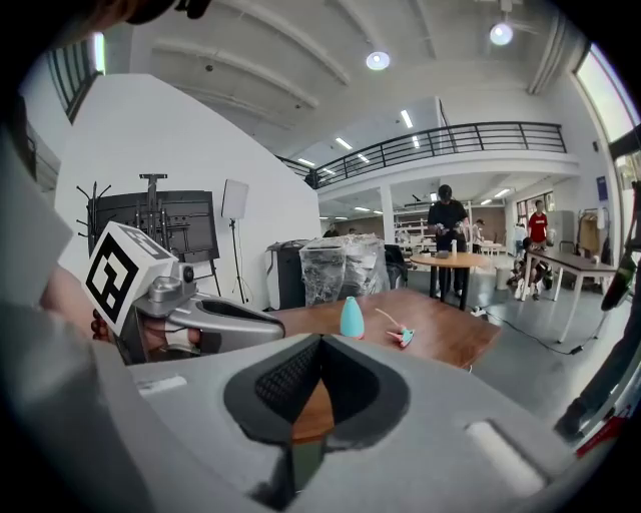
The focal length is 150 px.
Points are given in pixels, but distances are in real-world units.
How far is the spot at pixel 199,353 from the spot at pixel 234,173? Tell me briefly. 1.97 metres or so.
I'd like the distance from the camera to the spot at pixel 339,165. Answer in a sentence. Its depth is about 4.21 metres.
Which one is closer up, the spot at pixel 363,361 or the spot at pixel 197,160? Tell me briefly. the spot at pixel 363,361
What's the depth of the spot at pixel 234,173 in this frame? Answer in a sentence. It's roughly 1.49 metres from the lens.
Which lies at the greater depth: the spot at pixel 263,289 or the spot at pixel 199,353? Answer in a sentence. That would be the spot at pixel 263,289.
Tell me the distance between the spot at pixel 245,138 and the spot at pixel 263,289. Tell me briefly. Around 2.01 metres.
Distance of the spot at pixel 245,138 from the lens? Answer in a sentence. The spot at pixel 245,138 sits about 1.58 metres away.
